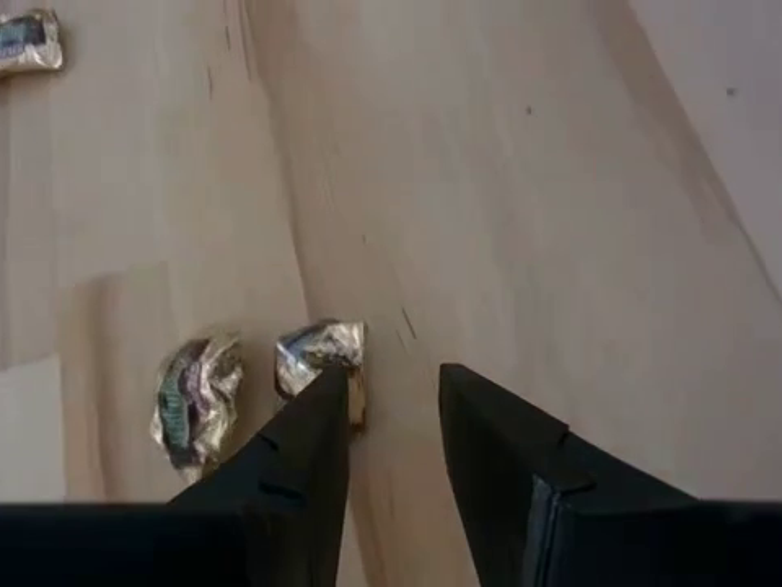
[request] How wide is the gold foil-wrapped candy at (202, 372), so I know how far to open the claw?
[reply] Approximately 0.025 m
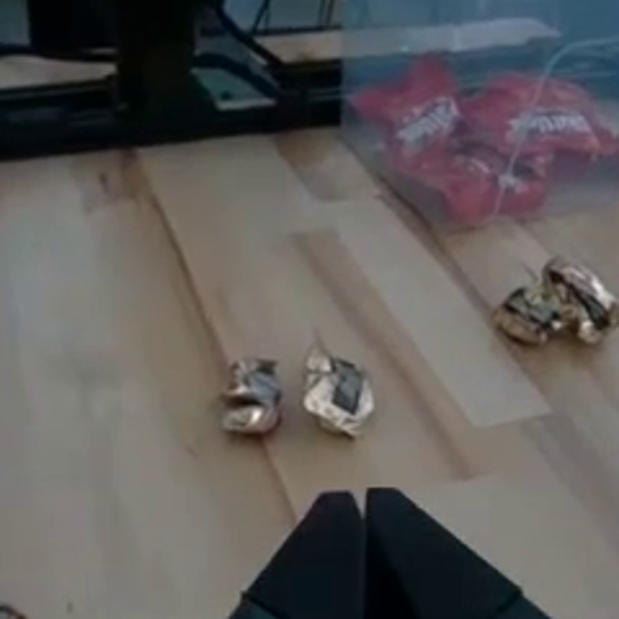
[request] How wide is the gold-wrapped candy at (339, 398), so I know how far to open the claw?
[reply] Approximately 0.032 m
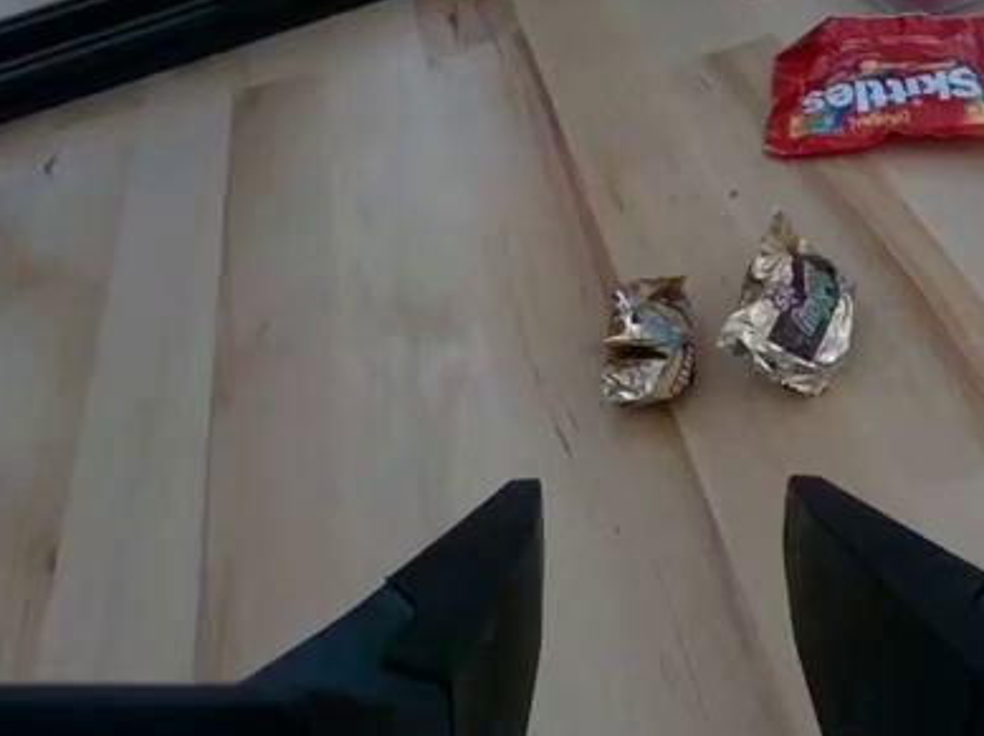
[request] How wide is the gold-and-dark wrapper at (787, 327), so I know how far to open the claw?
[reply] Approximately 0.031 m
